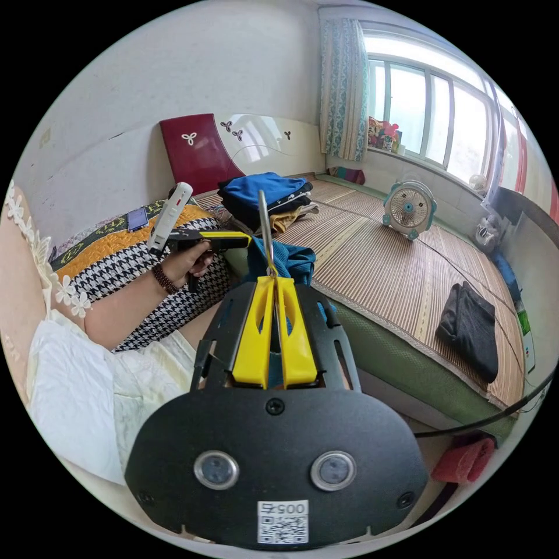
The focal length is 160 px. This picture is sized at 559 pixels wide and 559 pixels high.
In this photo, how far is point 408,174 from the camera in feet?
3.496

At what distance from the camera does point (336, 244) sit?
0.598 meters

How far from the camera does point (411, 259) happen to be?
1.822ft

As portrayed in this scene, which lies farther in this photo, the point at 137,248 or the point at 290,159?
the point at 290,159

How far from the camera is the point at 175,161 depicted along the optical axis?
586 millimetres

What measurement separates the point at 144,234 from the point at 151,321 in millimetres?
307

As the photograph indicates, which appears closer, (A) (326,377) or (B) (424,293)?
(A) (326,377)

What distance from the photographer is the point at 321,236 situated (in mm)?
631

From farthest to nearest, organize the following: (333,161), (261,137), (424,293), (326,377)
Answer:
(333,161), (261,137), (424,293), (326,377)

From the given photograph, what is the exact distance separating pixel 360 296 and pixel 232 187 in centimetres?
58.2

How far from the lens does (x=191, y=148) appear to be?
23.83 inches

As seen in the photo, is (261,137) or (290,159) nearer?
(261,137)

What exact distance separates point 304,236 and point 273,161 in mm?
840

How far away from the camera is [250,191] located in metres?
0.538

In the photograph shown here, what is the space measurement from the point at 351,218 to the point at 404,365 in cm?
72.3

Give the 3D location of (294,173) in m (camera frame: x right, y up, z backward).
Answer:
(0.119, 0.950, -1.251)

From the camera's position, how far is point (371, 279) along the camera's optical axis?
478mm

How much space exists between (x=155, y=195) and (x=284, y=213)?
702 millimetres

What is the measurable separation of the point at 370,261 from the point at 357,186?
50.13 inches

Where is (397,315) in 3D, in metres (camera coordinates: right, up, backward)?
(0.322, -0.091, -0.380)

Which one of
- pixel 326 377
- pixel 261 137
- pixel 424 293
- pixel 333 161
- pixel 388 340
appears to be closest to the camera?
pixel 326 377

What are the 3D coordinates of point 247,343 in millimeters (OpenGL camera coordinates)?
(-16, -28, -72)

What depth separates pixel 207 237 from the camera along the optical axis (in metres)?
0.264
